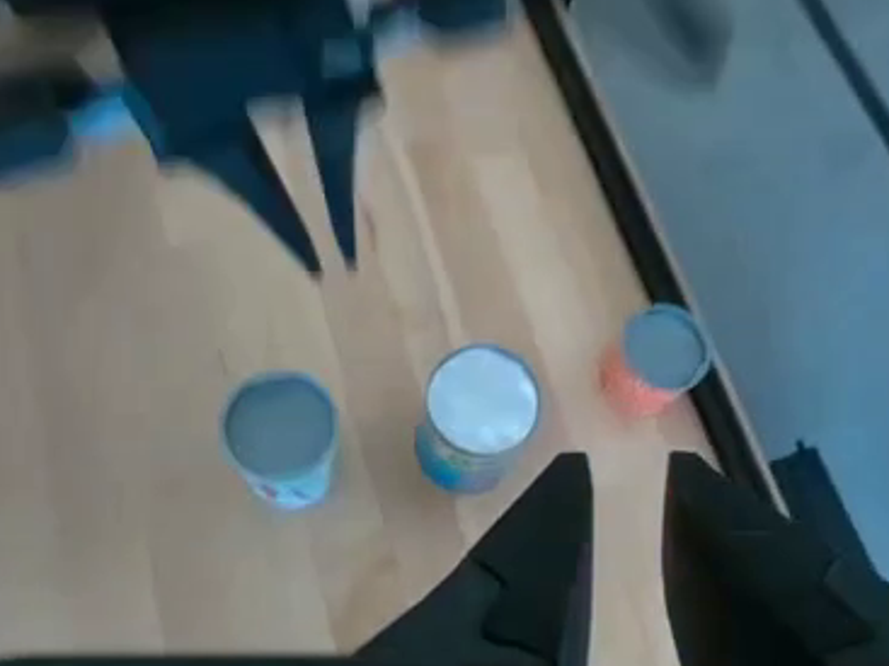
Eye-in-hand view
Input: Do you know how wide the blue-labelled can at x=480, y=393 is? Use centimetres.
Output: 6.1
Input: Calculate the distance from the orange can at x=660, y=359 to the blue-labelled can at x=480, y=393. Use centimetres.
Output: 14.1
Input: To grasp the orange can at x=660, y=359, what opening width is needed? Use centimetres.
Output: 8.2
Input: Which is closest to the camera between the orange can at x=660, y=359 and the blue-labelled can at x=480, y=393?
Output: blue-labelled can
